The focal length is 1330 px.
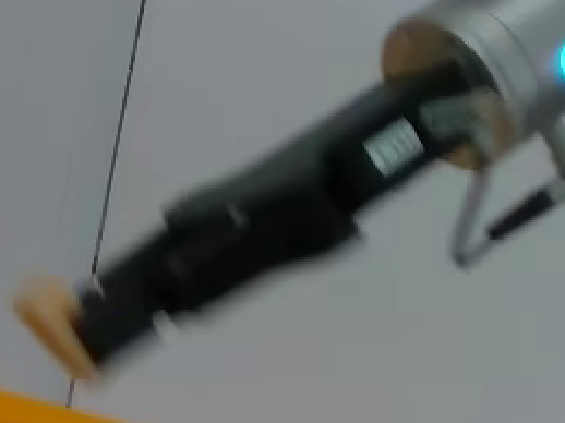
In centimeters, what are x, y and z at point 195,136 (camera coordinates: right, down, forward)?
(-6.1, -5.2, 92.0)

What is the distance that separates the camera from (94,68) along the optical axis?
895 mm

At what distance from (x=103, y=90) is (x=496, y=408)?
1.108 ft

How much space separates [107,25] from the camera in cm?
90.2

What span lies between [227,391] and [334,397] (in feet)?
0.242

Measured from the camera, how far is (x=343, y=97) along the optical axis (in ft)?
2.926

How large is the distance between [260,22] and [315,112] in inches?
2.92

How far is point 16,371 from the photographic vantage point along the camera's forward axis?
0.856 m

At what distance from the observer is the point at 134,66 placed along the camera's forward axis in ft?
3.066

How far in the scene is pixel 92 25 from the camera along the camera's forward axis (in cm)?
88.3

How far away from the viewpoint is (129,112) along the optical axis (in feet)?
3.066

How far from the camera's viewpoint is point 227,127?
91.3 centimetres

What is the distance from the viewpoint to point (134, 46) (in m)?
0.937

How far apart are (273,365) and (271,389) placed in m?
0.016

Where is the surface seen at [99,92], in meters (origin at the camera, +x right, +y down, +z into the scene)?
(-0.125, -0.081, 0.904)

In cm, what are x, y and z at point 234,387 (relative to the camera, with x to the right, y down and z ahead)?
(-3.2, 11.9, 89.6)

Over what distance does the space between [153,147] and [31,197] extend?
117 mm
